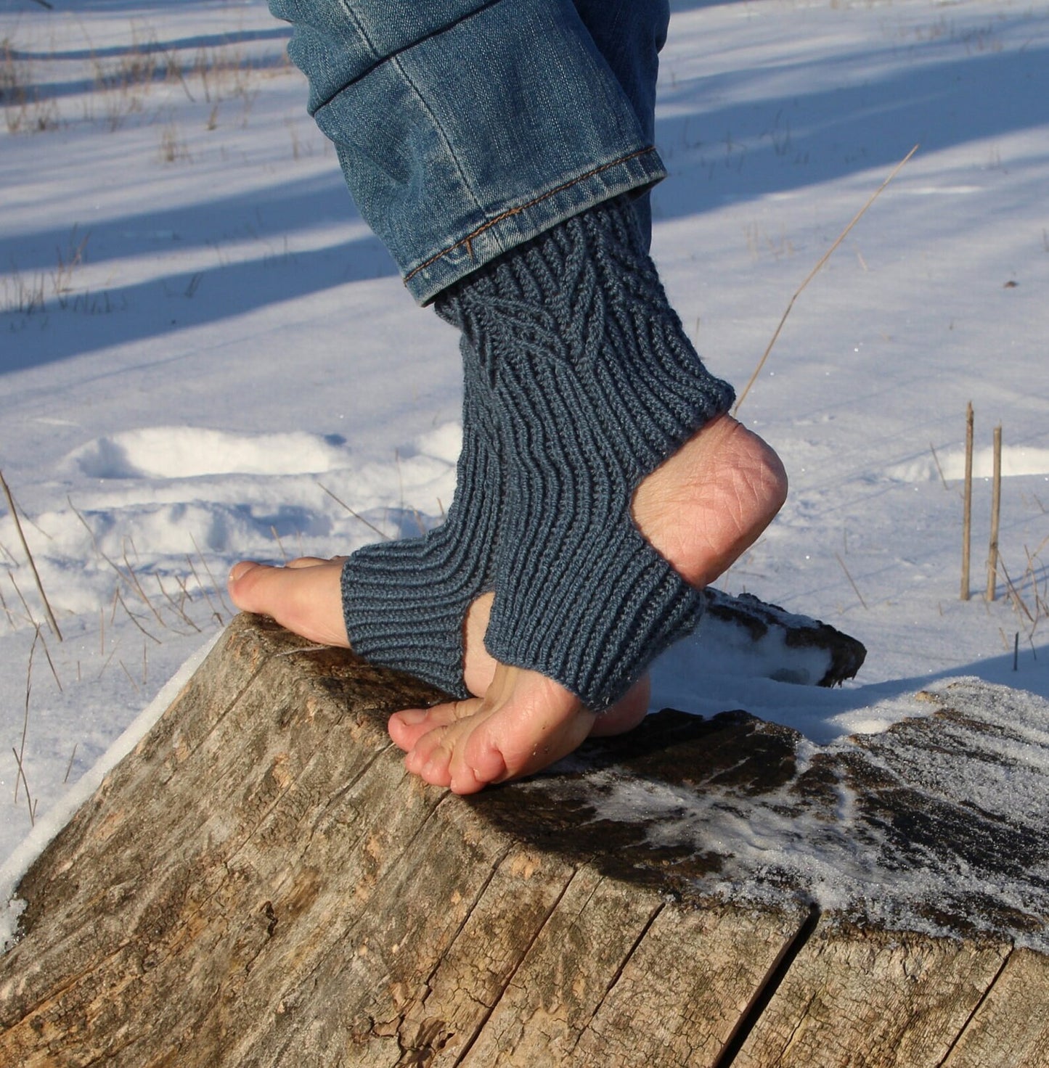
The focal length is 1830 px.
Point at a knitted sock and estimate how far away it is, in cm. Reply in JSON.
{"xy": [582, 447], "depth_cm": 85.8}
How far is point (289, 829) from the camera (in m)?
0.846
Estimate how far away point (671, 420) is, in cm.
85.0
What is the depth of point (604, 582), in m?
0.842
